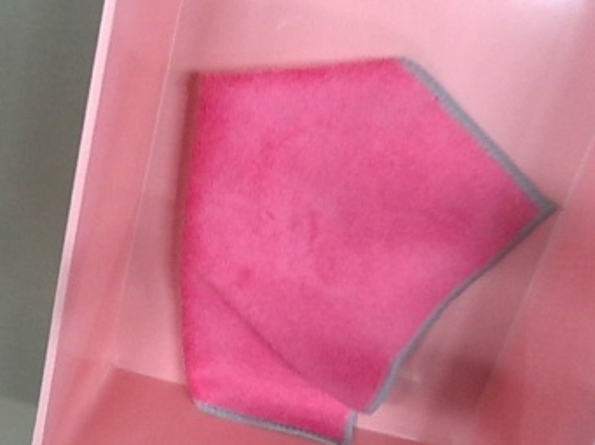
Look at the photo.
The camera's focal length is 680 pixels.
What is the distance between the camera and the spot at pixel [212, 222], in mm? 358mm
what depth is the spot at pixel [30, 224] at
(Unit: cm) 36.5cm
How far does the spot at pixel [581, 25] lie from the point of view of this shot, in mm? 336mm
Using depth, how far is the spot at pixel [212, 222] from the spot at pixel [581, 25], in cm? 20.8cm
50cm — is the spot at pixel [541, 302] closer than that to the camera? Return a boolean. true
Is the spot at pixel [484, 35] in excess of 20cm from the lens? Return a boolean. true
